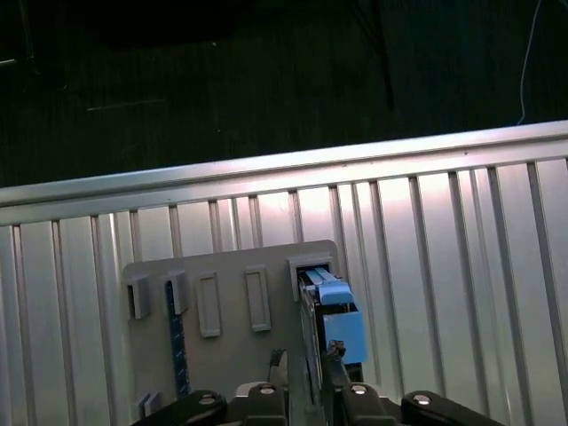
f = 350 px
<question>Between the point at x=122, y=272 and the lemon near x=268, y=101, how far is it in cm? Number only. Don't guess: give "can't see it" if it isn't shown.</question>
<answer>can't see it</answer>
<question>I'd like the distance from the camera to the plate near x=231, y=265. (in cm) Number only. Don't guess: give "can't see it" if it isn't shown.</question>
<answer>33</answer>
